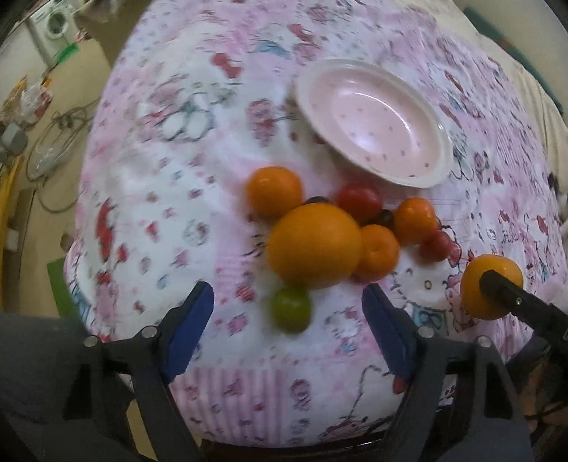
Question: The spot at (176, 153) is how far from the spot at (137, 127) (centimeters)? Leave out the unit.
Answer: 6.3

Question: How far back from the lens is the spot at (386, 128) (centimeters)? Leave out the unit.
Answer: 23.2

Question: dist the spot at (162, 299) to the spot at (369, 218) (centimeters)? Leave out the unit.
Answer: 17.4

